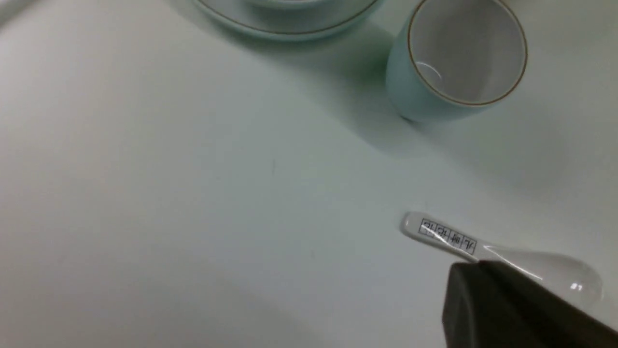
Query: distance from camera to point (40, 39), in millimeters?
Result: approx. 286 mm
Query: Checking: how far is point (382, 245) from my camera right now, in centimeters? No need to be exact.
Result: approx. 30 cm
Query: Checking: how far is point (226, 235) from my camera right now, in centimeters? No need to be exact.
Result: approx. 29 cm
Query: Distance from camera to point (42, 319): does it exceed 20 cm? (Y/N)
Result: Y
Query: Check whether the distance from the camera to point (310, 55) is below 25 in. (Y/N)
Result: Y
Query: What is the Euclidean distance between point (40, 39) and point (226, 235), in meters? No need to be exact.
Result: approx. 0.18 m
